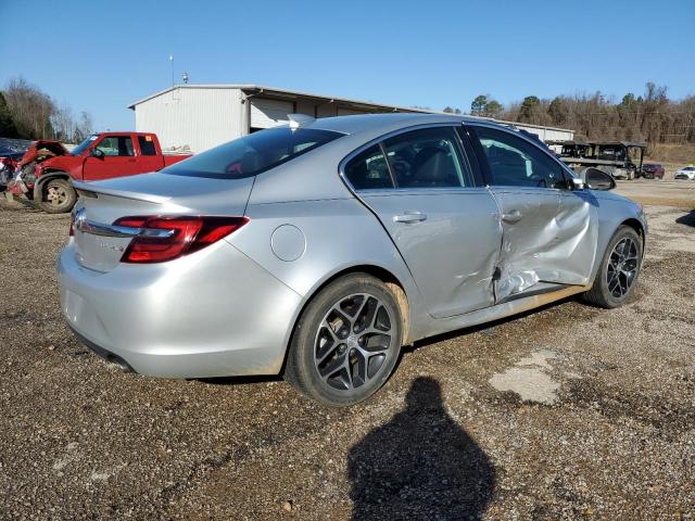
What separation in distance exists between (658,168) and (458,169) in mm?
49828

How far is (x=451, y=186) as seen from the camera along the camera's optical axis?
3.33 metres

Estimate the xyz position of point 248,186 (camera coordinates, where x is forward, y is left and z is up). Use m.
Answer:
(2.61, 0.48, 0.36)

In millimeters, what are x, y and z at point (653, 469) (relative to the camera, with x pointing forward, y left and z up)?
(2398, -1355, -926)

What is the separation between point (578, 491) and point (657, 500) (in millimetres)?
299

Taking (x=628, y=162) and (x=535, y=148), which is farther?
(x=628, y=162)

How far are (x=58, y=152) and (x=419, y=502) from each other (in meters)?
13.5

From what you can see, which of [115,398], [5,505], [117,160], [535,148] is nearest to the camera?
[5,505]

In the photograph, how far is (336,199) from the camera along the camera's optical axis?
9.19ft

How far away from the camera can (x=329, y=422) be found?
278 cm

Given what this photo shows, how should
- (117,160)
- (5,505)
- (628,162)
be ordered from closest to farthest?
(5,505)
(117,160)
(628,162)

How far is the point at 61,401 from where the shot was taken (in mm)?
2953

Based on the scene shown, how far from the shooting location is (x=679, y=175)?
47281 mm

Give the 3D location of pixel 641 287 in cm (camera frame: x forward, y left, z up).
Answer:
(562, -305, -28)

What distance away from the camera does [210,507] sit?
2133mm

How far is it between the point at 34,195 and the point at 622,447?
40.1 feet

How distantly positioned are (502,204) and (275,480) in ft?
7.26

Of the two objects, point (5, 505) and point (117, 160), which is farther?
point (117, 160)

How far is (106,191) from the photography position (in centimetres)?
262

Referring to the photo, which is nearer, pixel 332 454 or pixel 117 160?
pixel 332 454

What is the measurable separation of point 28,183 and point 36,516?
38.2ft

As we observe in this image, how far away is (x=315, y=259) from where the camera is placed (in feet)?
8.55

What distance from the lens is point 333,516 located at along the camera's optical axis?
210 cm
